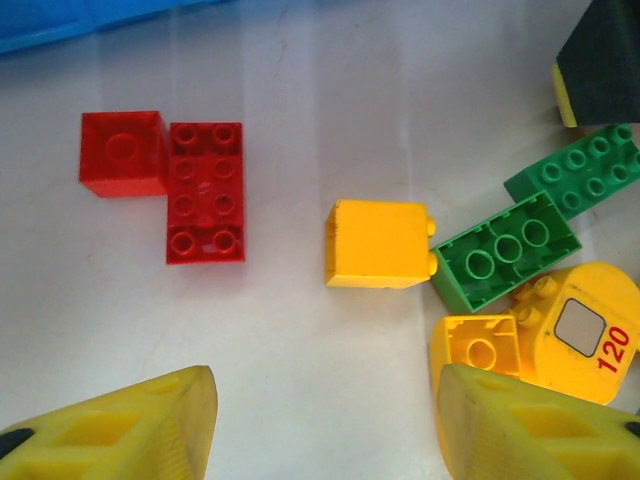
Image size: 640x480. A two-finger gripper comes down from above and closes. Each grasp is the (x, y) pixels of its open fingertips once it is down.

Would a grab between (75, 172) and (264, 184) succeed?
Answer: Yes

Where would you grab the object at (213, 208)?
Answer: [[75, 194], [264, 191]]

